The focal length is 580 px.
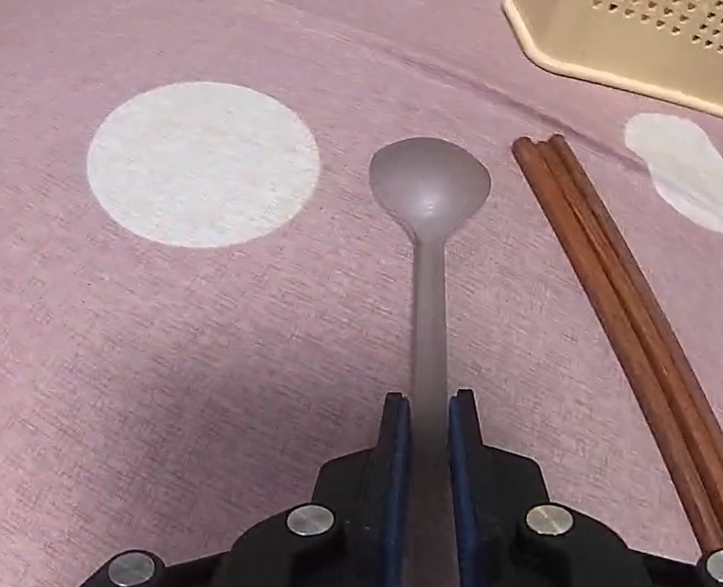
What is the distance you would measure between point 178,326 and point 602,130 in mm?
176

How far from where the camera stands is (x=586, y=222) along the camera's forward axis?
0.572 feet

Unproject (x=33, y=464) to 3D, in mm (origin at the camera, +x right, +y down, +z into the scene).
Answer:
(-72, 38, 108)

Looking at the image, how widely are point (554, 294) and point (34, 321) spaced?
0.462 ft

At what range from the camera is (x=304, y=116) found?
0.18m

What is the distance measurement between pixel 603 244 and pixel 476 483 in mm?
112

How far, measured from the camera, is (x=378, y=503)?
3.35 inches

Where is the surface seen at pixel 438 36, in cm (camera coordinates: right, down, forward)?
(3.1, -10.8, 22.6)

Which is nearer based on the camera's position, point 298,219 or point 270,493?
point 270,493

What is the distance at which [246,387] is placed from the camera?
12.9cm

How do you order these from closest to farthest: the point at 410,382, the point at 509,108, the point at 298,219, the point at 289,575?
the point at 289,575 → the point at 410,382 → the point at 298,219 → the point at 509,108

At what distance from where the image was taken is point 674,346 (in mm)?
158

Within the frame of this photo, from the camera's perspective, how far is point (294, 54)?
198 mm

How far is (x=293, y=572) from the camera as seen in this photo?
0.07 meters

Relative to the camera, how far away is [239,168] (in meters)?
0.16

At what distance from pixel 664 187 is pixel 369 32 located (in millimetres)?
133

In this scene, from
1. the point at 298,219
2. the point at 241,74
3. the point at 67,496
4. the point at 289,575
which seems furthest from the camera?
the point at 241,74

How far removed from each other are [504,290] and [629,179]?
0.09 meters

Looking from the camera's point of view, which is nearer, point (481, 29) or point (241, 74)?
point (241, 74)

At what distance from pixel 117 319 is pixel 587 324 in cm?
12.7

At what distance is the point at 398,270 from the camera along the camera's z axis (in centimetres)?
15.6

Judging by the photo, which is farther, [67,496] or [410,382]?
[410,382]

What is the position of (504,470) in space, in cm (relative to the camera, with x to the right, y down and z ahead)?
(2.3, 2.9, 9.0)
